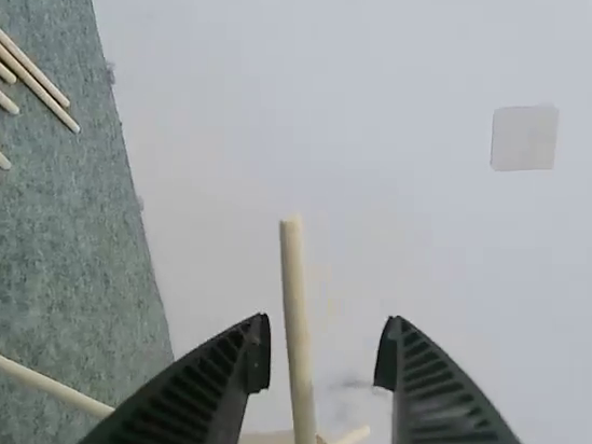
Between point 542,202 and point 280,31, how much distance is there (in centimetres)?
24.7

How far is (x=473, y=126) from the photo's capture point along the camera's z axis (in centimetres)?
38.6

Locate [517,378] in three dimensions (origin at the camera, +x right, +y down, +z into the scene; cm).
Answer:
(19.5, 13.9, 43.6)

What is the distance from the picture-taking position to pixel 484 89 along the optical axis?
0.38m

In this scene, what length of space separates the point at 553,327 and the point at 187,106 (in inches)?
14.17

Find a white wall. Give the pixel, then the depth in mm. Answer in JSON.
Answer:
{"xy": [435, 100], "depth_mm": 385}

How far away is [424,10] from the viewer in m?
0.37

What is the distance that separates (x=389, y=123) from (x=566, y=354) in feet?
0.83

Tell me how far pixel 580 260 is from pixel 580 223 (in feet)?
0.10

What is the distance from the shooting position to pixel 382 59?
1.256 feet

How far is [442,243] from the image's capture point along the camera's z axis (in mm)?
408

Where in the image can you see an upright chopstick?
[293, 293]

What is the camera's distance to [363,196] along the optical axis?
0.41 meters

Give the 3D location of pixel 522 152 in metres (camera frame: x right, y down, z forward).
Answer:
(0.176, -0.054, 0.385)

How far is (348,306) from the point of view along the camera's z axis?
42.6 centimetres

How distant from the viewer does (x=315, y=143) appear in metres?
0.40
